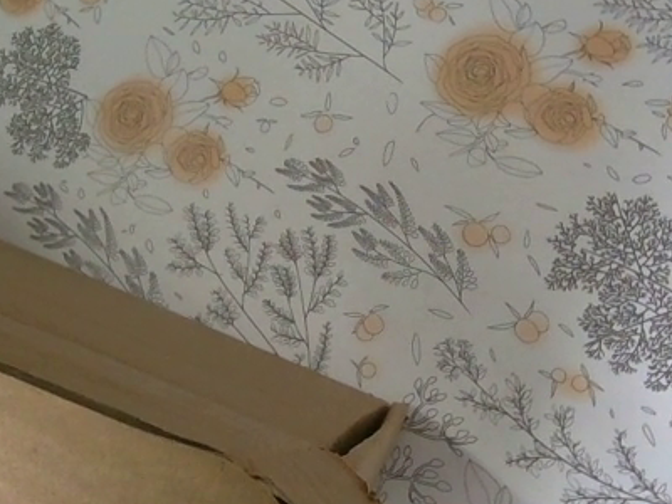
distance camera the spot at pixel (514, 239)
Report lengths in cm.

29.0 cm

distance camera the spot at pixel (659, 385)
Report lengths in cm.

26.6 cm

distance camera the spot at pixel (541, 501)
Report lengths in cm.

26.2 cm

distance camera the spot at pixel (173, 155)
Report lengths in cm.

32.6 cm

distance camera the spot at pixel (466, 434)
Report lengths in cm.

27.3 cm

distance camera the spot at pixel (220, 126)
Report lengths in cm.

32.5 cm

